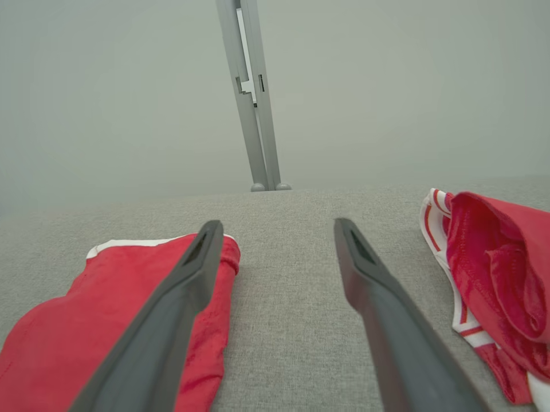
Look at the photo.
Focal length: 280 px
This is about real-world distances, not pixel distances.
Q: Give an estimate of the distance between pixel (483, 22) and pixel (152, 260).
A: approximately 68.1 cm
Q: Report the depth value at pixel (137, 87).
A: approximately 67.3 cm
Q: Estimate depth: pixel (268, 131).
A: approximately 67.9 cm
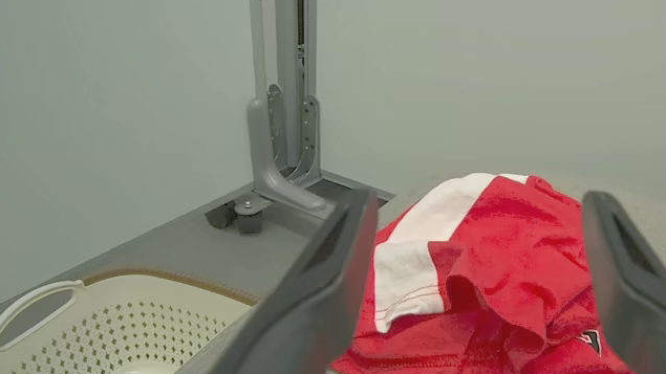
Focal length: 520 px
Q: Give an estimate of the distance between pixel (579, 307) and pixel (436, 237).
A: approximately 11.1 cm
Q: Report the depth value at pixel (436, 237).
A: approximately 34.9 cm
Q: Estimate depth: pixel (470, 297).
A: approximately 27.4 cm
